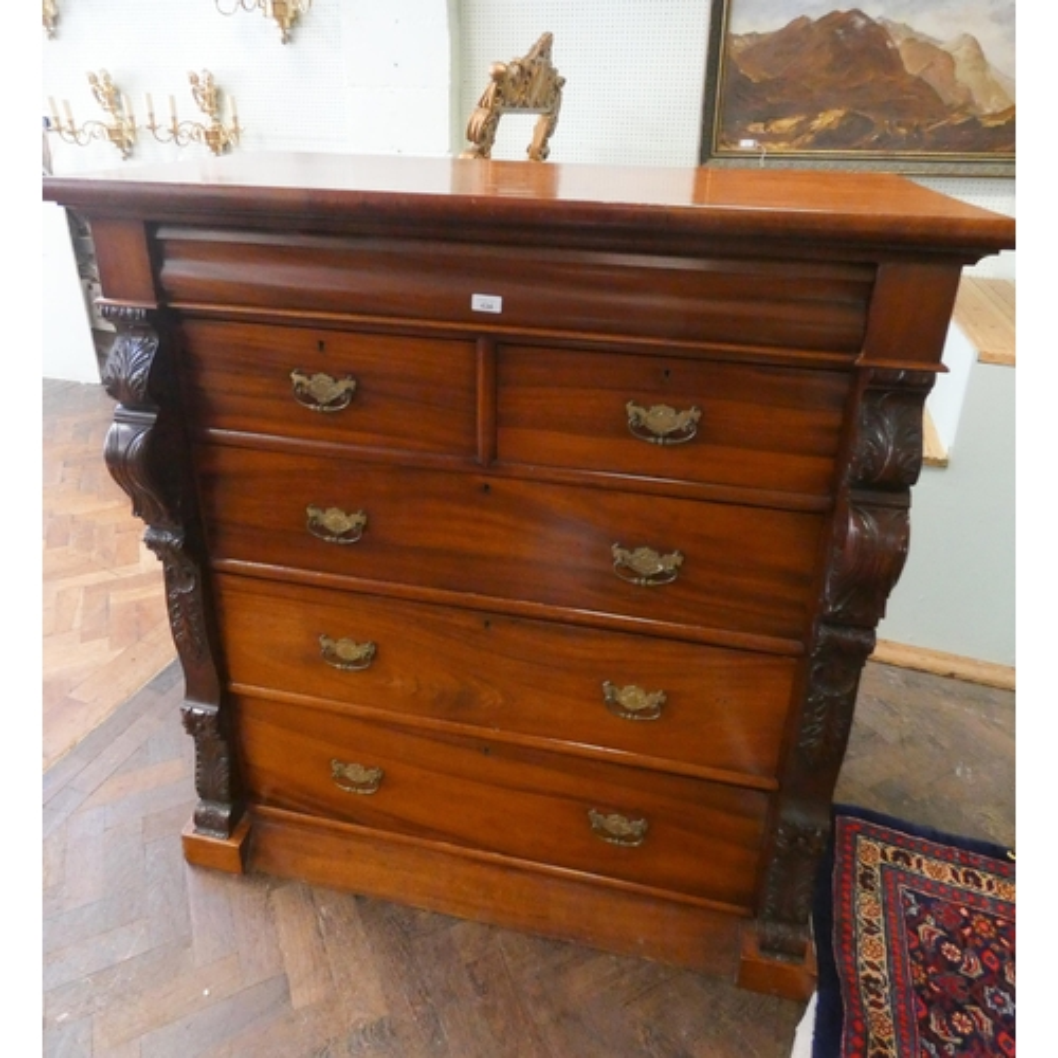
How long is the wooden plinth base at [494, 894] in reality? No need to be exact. 4 feet.
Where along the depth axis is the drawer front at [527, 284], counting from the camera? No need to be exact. 5 feet.
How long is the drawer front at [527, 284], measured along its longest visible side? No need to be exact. 3 feet.
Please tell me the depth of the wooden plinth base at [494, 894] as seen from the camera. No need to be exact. 6 feet.
